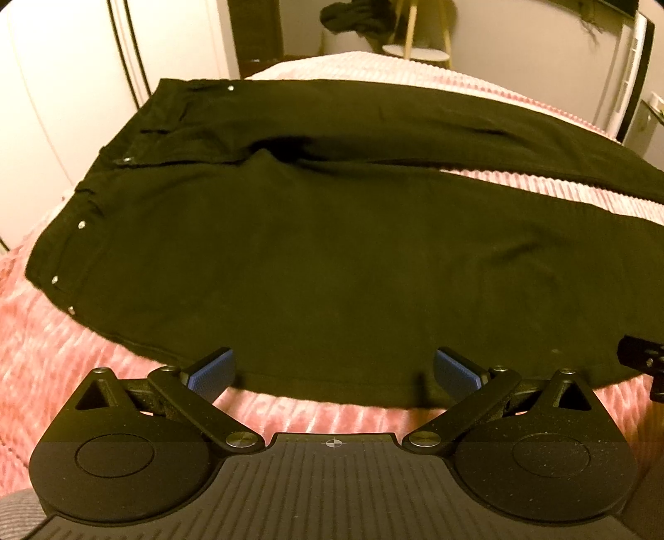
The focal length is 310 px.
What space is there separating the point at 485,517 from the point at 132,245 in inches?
11.57

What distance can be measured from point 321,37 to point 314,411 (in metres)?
2.66

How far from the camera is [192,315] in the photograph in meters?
0.20

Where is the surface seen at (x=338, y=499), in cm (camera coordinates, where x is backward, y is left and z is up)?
(-4.5, -0.1, -4.0)

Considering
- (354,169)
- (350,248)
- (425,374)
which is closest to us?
(425,374)

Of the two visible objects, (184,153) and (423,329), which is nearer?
(423,329)

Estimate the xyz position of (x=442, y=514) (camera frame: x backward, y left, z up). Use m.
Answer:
(-0.039, -0.019, -0.041)

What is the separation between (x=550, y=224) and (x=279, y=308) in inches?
10.40

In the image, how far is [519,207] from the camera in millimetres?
261

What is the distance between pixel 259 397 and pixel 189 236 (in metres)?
0.15

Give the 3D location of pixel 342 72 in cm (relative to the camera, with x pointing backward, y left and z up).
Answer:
(-48.4, -1.7, 37.1)

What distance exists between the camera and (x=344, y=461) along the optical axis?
0.06 m

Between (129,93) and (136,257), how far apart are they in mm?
1211

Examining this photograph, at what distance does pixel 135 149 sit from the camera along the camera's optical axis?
362 millimetres

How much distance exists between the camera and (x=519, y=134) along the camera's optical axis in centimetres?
31.8

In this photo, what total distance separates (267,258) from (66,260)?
21.0 cm

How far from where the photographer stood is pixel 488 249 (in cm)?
23.6

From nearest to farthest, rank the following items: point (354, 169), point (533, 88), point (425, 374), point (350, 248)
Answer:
1. point (425, 374)
2. point (350, 248)
3. point (354, 169)
4. point (533, 88)

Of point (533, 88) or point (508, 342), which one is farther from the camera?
point (533, 88)

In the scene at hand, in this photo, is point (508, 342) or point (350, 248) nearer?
point (508, 342)

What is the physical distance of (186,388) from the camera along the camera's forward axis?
8.3 cm

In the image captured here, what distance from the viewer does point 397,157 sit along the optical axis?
293 millimetres

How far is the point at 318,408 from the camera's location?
0.17m
